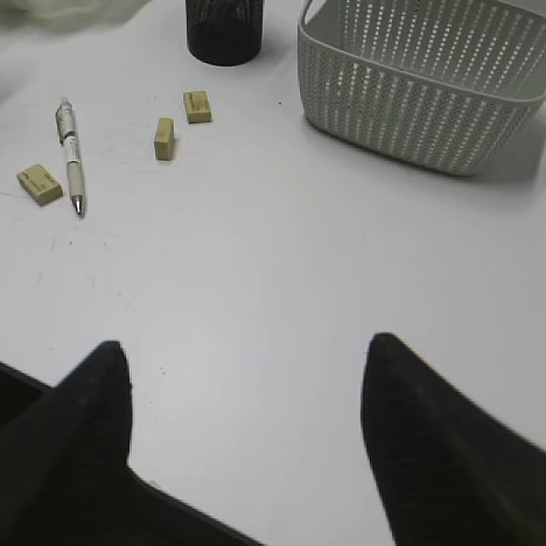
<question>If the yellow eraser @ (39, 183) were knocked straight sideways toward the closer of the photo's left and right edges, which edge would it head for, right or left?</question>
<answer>left</answer>
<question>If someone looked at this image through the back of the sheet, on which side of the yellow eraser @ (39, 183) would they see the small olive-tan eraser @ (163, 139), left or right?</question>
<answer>left</answer>
